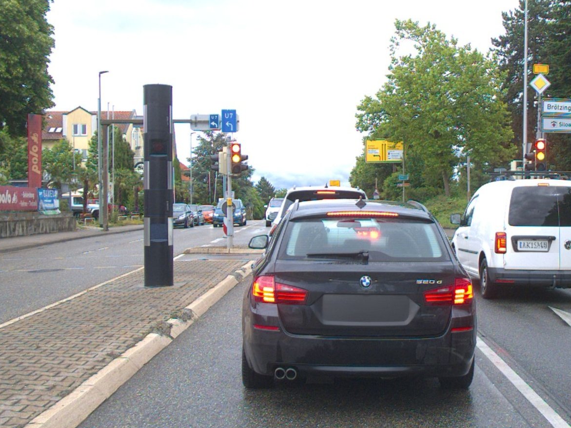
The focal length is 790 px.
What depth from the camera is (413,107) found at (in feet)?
185

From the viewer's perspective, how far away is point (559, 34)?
5976 cm

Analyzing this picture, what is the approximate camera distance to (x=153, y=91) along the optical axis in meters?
12.4

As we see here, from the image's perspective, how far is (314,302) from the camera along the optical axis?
5446 millimetres

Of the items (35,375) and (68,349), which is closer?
(35,375)

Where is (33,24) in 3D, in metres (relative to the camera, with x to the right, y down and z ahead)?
(-11.83, -8.55, 37.99)

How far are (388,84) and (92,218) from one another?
22133 mm

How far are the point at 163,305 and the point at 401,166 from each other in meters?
56.5

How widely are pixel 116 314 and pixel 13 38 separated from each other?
30.8m

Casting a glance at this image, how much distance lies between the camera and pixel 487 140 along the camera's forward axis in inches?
2125

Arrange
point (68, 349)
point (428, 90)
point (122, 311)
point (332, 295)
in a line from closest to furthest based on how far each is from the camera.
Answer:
point (332, 295)
point (68, 349)
point (122, 311)
point (428, 90)

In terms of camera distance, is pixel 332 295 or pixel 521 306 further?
pixel 521 306

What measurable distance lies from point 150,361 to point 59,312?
2.86 metres

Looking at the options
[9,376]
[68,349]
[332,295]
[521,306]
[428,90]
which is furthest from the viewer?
[428,90]

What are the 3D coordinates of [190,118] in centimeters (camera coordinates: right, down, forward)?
(-497, -481, 4203)

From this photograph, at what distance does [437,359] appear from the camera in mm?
5359

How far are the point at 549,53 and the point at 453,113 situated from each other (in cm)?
1462

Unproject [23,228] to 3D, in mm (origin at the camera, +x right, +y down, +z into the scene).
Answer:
(-11126, 582, 34514)

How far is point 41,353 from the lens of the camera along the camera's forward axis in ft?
23.5

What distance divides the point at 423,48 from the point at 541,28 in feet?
68.5

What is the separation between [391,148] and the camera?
69.9m

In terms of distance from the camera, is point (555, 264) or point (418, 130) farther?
point (418, 130)

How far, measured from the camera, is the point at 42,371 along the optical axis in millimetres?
6408
